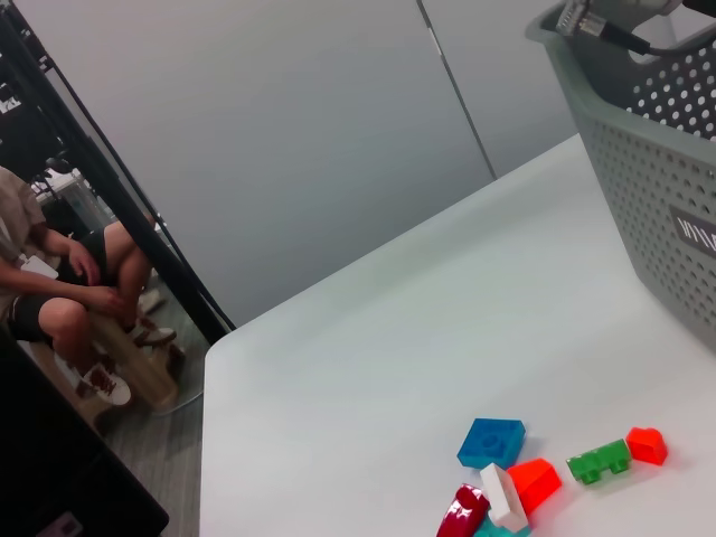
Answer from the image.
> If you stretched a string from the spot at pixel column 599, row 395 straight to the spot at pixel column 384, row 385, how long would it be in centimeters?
16.5cm.
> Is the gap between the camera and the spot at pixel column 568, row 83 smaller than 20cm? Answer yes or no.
No.
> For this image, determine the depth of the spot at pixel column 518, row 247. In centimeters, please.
58.3cm.
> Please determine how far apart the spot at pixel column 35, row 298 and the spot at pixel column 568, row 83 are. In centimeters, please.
199.0cm.
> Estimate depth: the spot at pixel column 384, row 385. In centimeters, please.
50.9cm.
